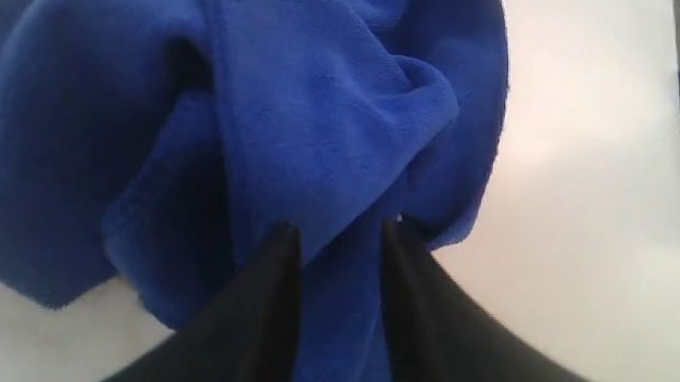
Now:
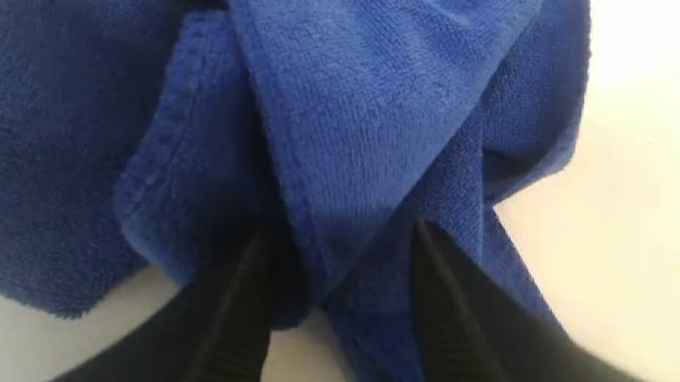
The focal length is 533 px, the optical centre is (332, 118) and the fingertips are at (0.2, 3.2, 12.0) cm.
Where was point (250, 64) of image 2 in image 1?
[223, 136]
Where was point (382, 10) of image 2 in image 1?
[332, 105]
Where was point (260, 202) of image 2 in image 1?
[213, 236]
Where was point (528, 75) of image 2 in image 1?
[447, 161]
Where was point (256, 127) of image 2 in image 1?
[221, 183]
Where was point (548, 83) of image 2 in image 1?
[461, 169]
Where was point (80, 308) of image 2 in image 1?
[62, 302]
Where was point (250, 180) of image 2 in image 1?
[209, 219]
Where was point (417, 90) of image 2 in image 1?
[347, 169]
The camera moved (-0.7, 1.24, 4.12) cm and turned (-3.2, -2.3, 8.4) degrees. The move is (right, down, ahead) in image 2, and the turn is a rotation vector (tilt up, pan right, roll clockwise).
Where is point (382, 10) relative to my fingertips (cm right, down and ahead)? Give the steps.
Match in image 1: (332, 105)
Lens distortion: small
Without the rotation = (332, 105) rotated by (3.2, 2.3, -8.4) degrees = (349, 74)
Disparity in y = 74 - 10 = 64 px
Pixels from centre = 74 - 118 = -44 px
Depth = (focal length * move down - pixels from centre * move ahead) / disparity = (533 * 1.24 - (-44) * 4.12) / 64 = (660.92 - (-181.28)) / 64 = 842.2 / 64 = 13.2 cm
Right of the camera = (x - centre x) * depth / focal length = (382 - 332) * 13.2 / 533 = 1.2 cm
Down from the camera = (y - centre y) * depth / focal length = (10 - 118) * 13.2 / 533 = -2.7 cm
From the fingertips = (right, down, depth) - fingertips = (1.2, -2.7, 13.2) - (0.2, 3.2, 12.0) = (1.0, -5.9, 1.2) cm
Between the fingers? no
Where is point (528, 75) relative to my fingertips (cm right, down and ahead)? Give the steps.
Match in image 1: (447, 161)
Lens distortion: small
Without the rotation = (447, 161) rotated by (3.2, 2.3, -8.4) degrees = (472, 113)
Disparity in x = 472 - 528 = -56 px
Pixels from centre = 472 - 332 = 140 px
Depth = (focal length * move right - pixels from centre * move ahead) / disparity = (533 * (-0.7) - 140 * 4.12) / (-56) = (-373.1 - 576.8) / (-56) = -949.9 / (-56) = 17.0 cm
Right of the camera = (x - centre x) * depth / focal length = (528 - 332) * 17.0 / 533 = 6.3 cm
Down from the camera = (y - centre y) * depth / focal length = (75 - 118) * 17.0 / 533 = -1.4 cm
From the fingertips = (right, down, depth) - fingertips = (6.3, -1.4, 17.0) - (0.2, 3.2, 12.0) = (6.1, -4.6, 5.0) cm
Between the fingers? no
